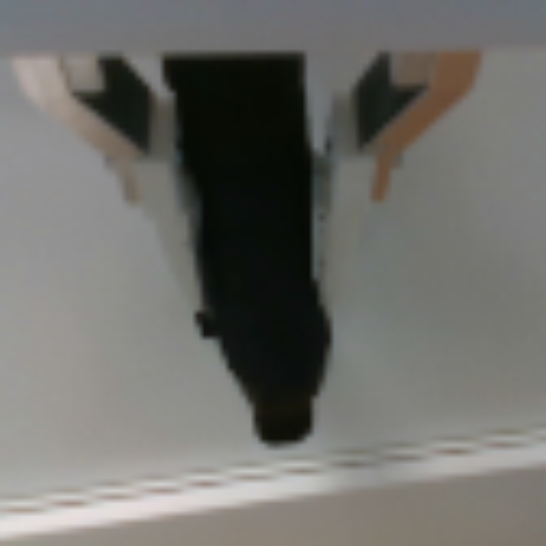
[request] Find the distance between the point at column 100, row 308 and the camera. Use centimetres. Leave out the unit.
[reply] 26.1
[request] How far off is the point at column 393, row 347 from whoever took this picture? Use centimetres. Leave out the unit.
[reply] 29.3
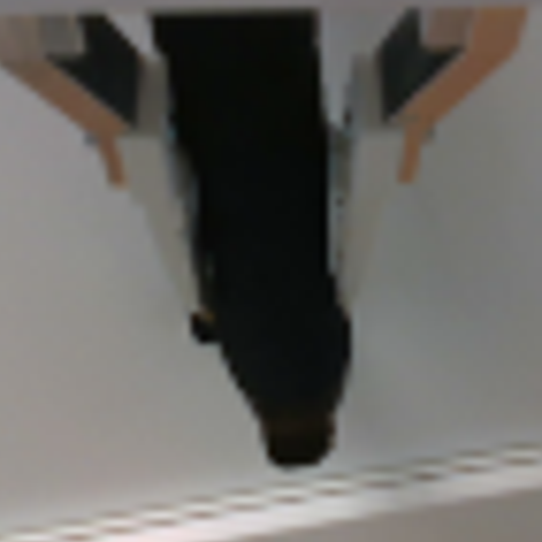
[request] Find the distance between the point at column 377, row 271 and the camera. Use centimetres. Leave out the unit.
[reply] 30.1
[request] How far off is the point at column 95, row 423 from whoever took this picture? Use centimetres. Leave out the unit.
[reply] 30.8
